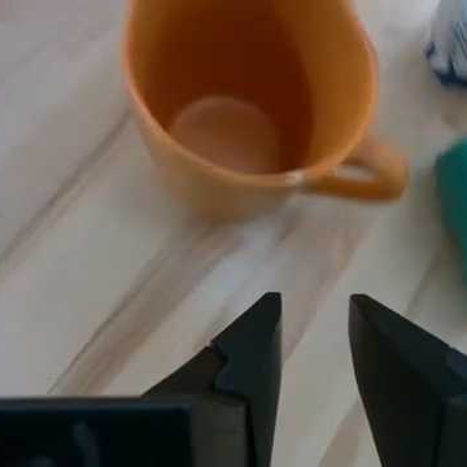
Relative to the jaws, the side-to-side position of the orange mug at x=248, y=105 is 27 millimeters to the left.
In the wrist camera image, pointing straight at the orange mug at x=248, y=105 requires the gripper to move up.
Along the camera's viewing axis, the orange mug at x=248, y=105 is 228 millimeters out.
